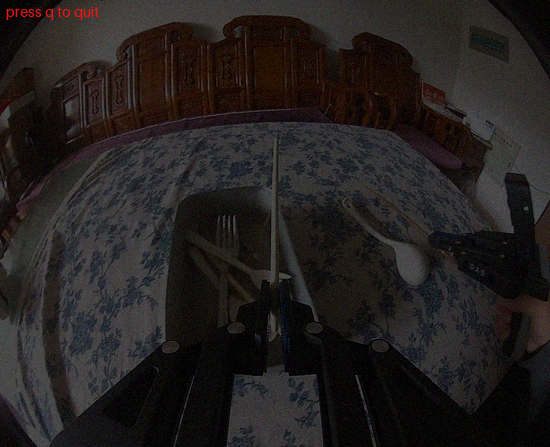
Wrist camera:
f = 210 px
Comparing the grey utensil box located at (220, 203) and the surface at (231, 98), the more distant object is the surface at (231, 98).
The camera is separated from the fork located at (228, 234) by 0.246 m.
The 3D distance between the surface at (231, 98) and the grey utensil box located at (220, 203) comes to 1.082 m.
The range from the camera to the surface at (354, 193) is 0.360 m.
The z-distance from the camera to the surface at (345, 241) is 0.282 m.
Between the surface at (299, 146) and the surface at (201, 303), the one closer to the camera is the surface at (201, 303).
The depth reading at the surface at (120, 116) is 0.919 m.
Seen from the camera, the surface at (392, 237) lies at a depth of 0.288 m.
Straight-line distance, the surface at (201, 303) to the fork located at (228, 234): 0.086 m.
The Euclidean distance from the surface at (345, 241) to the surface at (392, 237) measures 0.083 m.
